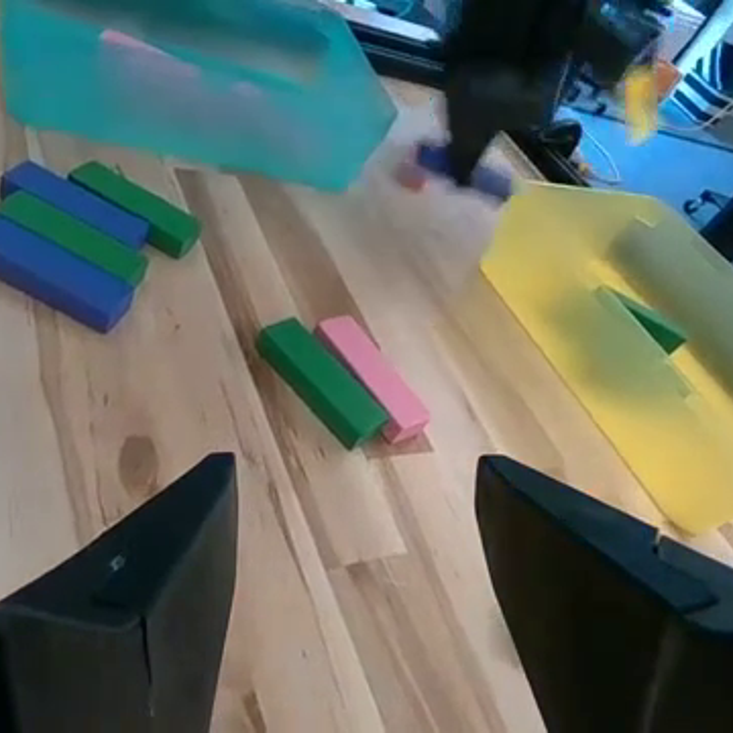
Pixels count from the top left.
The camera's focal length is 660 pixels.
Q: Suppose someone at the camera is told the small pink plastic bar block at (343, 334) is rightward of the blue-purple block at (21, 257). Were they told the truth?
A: yes
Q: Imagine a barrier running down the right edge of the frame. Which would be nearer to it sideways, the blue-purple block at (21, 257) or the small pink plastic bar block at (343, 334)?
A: the small pink plastic bar block
